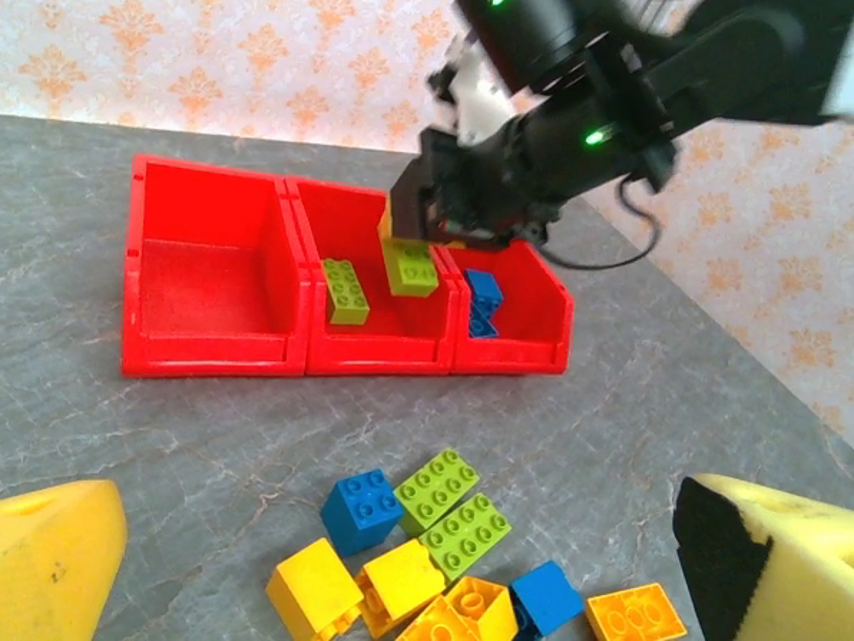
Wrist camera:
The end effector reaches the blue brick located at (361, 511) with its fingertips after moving 19 mm left, 177 mm down and 167 mm forward.
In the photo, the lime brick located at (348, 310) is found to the left of the gripper.
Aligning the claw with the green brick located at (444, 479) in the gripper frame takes 34 mm right and 206 mm down.
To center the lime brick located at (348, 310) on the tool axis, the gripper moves 40 mm left and 147 mm down.
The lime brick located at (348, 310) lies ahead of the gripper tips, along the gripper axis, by 358 mm.
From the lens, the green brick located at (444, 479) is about 383 mm away.
